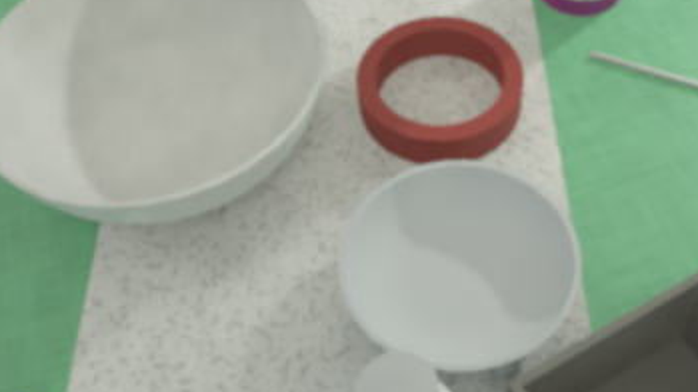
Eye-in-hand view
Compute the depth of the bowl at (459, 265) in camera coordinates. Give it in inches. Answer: 19.1
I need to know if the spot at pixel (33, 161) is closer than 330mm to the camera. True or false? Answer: False.
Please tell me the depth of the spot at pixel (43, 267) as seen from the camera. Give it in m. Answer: 0.516
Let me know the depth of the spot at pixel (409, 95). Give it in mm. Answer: 561
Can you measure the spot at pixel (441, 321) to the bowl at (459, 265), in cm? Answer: 3.4
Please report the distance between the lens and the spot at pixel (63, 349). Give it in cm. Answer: 48.7
